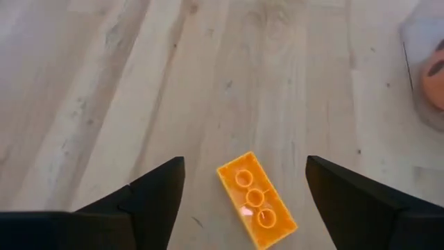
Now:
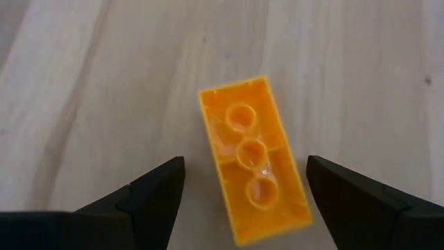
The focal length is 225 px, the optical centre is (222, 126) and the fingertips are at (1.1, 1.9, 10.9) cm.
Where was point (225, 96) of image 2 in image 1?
[232, 167]
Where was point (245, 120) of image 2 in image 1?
[247, 179]
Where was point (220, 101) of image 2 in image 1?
[230, 171]
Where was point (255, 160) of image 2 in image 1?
[258, 201]
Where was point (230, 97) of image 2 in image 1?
[235, 167]
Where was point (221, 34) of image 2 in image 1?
[229, 122]
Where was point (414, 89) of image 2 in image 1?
[351, 156]
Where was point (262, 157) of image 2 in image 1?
[261, 198]
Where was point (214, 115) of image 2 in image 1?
[228, 179]
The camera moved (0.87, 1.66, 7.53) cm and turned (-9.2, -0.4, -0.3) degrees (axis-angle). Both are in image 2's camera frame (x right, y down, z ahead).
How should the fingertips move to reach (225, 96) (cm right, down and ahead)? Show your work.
Same point in image 1: (232, 167)
Lens distortion: small
Without the rotation = (232, 167) rotated by (9.2, 0.4, 0.3) degrees = (233, 130)
Shift in y = 130 - 96 = 34 px
Pixels from centre = 130 - 126 = 4 px
Depth = (focal length * move down - pixels from centre * move ahead) / shift = (225 * 1.66 - 4 * 7.53) / 34 = (373.5 - 30.12) / 34 = 343.38 / 34 = 10.1 cm
Right of the camera = (x - centre x) * depth / focal length = (225 - 222) * 10.1 / 225 = 0.1 cm
Down from the camera = (y - centre y) * depth / focal length = (96 - 126) * 10.1 / 225 = -1.3 cm
Offset = (right, down, depth) - fingertips = (0.1, -1.3, 10.1) - (1.1, 1.9, 10.9) = (-1.0, -3.2, -0.8) cm
Would closing now pinch that exact spot? no
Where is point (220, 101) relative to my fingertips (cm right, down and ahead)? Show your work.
Same point in image 1: (230, 171)
Lens distortion: small
Without the rotation = (230, 171) rotated by (9.2, 0.4, 0.3) degrees = (231, 134)
Shift in y = 134 - 101 = 33 px
Pixels from centre = 134 - 126 = 8 px
Depth = (focal length * move down - pixels from centre * move ahead) / shift = (225 * 1.66 - 8 * 7.53) / 33 = (373.5 - 60.24) / 33 = 313.26 / 33 = 9.5 cm
Right of the camera = (x - centre x) * depth / focal length = (220 - 222) * 9.5 / 225 = -0.1 cm
Down from the camera = (y - centre y) * depth / focal length = (101 - 126) * 9.5 / 225 = -1.1 cm
Offset = (right, down, depth) - fingertips = (-0.1, -1.1, 9.5) - (1.1, 1.9, 10.9) = (-1.2, -3.0, -1.4) cm
Would closing now pinch that exact spot? no
